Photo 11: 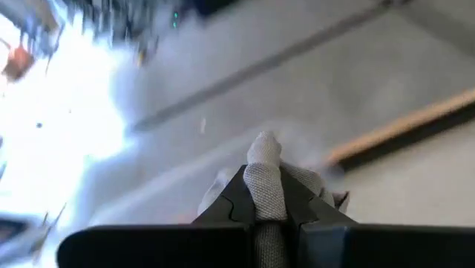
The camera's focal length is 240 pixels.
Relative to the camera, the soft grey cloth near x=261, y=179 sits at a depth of 8.1cm.
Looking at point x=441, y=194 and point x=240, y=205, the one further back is point x=441, y=194.
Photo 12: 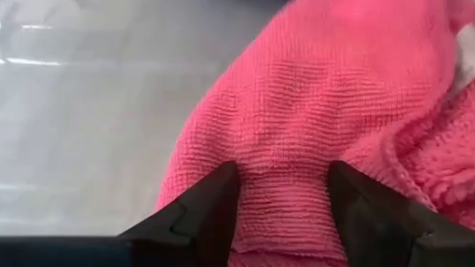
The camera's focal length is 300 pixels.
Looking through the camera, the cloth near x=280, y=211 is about 9.8cm away.
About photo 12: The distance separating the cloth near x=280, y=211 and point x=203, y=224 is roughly 4.1cm.
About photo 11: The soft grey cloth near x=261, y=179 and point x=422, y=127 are 36.2cm apart.
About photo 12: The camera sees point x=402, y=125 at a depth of 10.1cm.
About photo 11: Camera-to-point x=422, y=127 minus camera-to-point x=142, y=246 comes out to 30.3cm.
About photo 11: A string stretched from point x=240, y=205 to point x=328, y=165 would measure 31.7cm.
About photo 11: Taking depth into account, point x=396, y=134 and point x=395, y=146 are 1.8cm apart.
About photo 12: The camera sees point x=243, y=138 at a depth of 10.4cm.
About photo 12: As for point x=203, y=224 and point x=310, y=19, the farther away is point x=310, y=19.
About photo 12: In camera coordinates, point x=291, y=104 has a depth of 10.9cm.
